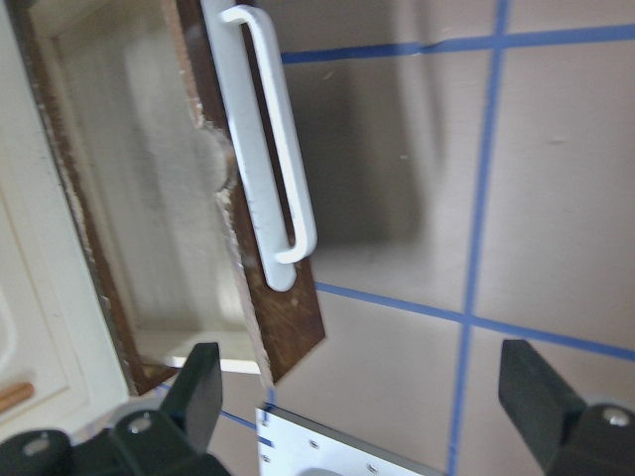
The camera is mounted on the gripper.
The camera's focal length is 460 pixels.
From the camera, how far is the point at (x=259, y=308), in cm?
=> ~30.9 centimetres
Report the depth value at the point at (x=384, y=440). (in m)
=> ~0.524 metres
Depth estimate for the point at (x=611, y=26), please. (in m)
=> ~0.309 metres
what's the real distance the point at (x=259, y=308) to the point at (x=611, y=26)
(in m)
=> ~0.302 metres
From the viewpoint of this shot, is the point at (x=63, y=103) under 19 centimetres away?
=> No
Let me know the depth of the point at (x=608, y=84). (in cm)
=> ~32.0 centimetres
